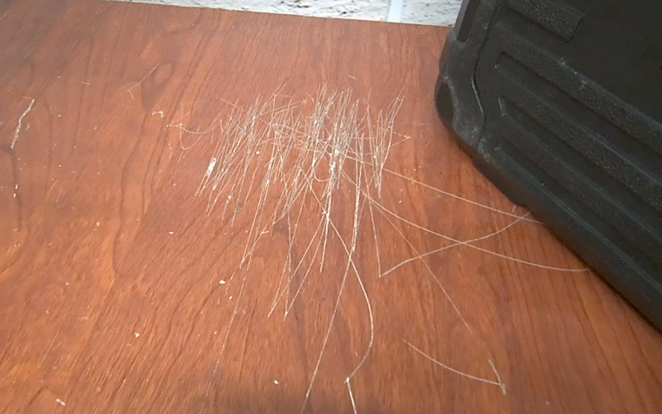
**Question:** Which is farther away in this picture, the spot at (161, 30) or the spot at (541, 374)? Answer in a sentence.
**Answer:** Looking at the spot at (161, 30) and the spot at (541, 374), the one further back is the spot at (161, 30).

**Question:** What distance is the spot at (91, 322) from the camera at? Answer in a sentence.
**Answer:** The range from the camera to the spot at (91, 322) is 17.0 cm.

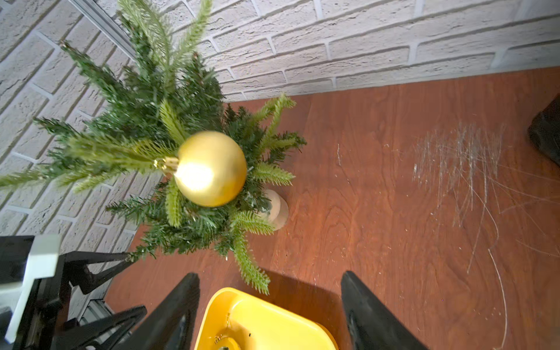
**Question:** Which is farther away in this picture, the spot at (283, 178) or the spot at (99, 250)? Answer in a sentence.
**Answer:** Looking at the spot at (283, 178) and the spot at (99, 250), the one further back is the spot at (99, 250).

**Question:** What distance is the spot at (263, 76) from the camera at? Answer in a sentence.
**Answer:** The range from the camera to the spot at (263, 76) is 60.4 cm.

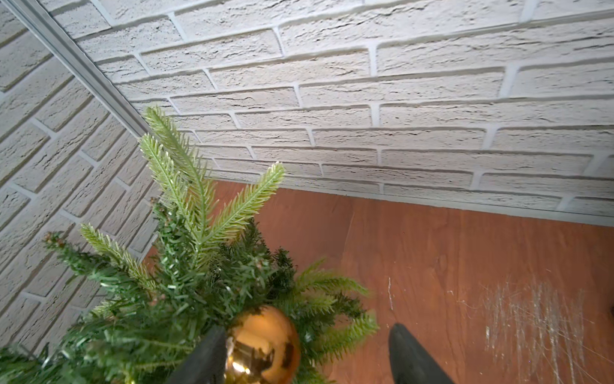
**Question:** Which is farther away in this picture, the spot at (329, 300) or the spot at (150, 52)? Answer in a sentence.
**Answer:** Looking at the spot at (329, 300) and the spot at (150, 52), the one further back is the spot at (150, 52).

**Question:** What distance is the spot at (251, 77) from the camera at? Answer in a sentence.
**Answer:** The range from the camera to the spot at (251, 77) is 45.8 cm.

